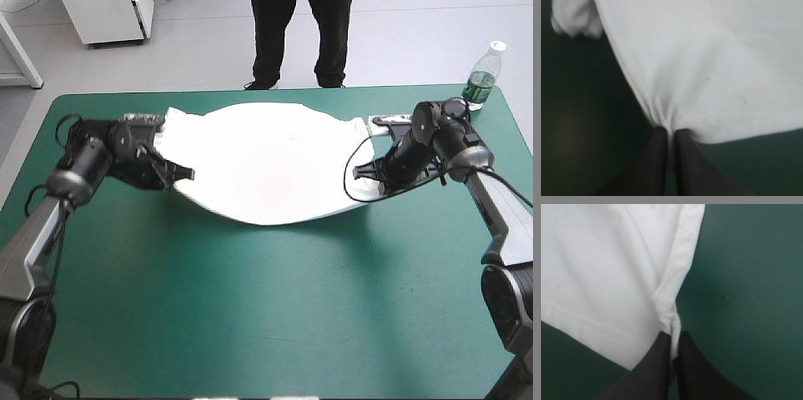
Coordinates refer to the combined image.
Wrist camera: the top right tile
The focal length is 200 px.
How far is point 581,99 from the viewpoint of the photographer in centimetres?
23.4

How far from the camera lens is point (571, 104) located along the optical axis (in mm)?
233

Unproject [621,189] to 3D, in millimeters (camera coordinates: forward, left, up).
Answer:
(61, 14, -30)

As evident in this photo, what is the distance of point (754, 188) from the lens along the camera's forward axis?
0.24 meters

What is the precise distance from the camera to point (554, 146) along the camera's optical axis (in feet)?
0.76

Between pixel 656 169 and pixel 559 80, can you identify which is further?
pixel 559 80

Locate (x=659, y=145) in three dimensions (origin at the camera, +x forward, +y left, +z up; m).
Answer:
(0.093, 0.005, -0.026)

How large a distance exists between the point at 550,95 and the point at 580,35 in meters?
0.08

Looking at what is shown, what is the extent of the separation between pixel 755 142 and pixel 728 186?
7.93 inches

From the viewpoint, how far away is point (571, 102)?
0.23 metres

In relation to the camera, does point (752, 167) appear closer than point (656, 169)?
No

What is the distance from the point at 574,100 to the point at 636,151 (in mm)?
93

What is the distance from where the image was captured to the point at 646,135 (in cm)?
23.7

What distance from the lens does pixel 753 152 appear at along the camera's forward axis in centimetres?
24.3

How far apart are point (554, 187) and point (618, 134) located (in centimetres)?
9.1

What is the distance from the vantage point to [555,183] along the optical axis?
0.752 ft

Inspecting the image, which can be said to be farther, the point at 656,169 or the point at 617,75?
the point at 617,75

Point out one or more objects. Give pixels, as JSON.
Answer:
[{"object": "T-shirt", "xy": [713, 74]}]
